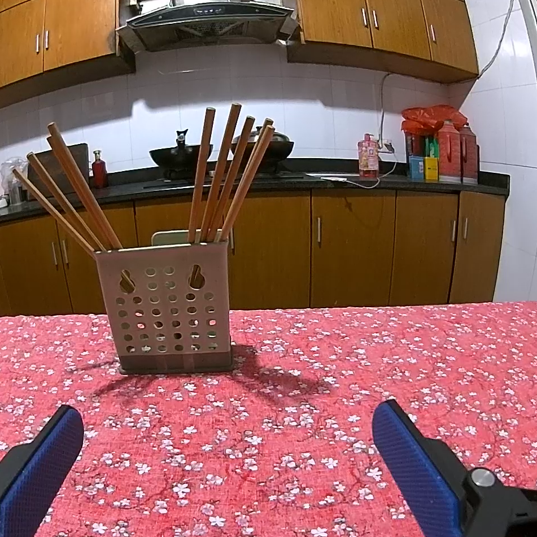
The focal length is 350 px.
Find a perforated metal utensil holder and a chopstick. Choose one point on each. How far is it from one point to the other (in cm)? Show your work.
Perforated metal utensil holder: at (167, 317), depth ~ 35.4 cm
Chopstick: at (55, 139), depth ~ 24.1 cm
Gap across the image ~ 17.2 cm
Depth gap = 35.4 - 24.1 = 11.3 cm
Straight-line distance = sqrt(gap across the image**2 + depth gap**2) = sqrt(17.2**2 + 11.3**2) = 20.6 cm
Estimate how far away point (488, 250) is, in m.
1.507
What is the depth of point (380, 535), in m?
0.177
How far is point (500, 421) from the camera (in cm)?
24.6
